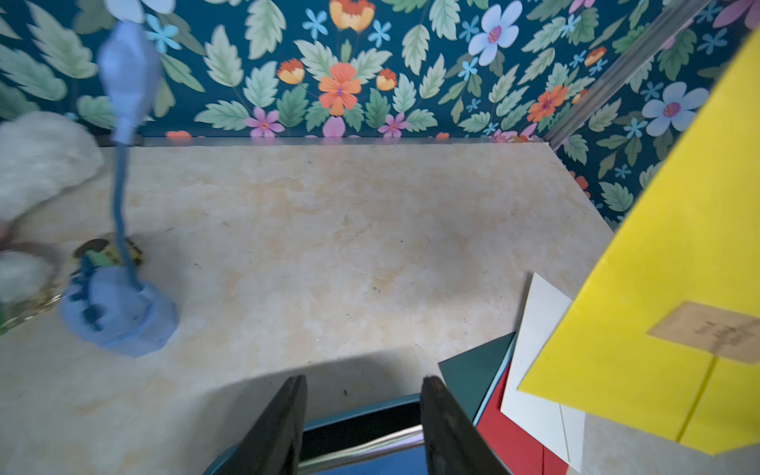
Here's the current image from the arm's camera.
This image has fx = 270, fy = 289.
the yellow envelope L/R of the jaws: Right.
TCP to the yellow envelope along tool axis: 1 inch.
